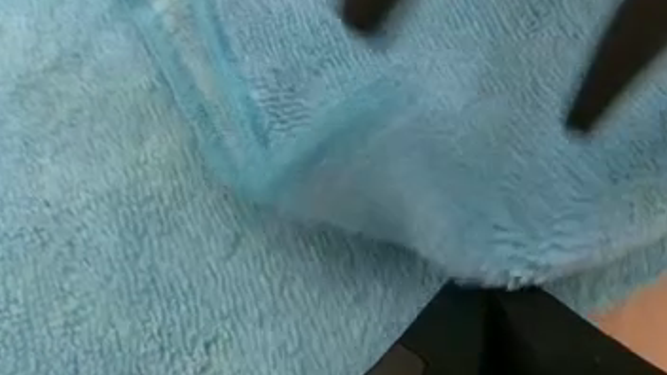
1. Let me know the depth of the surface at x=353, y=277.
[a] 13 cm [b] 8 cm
a
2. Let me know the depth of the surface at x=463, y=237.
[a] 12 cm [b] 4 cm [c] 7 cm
a
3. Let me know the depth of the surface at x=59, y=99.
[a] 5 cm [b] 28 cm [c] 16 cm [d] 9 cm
c
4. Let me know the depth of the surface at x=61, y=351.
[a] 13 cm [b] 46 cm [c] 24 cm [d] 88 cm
a
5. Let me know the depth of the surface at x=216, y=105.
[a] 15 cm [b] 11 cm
a
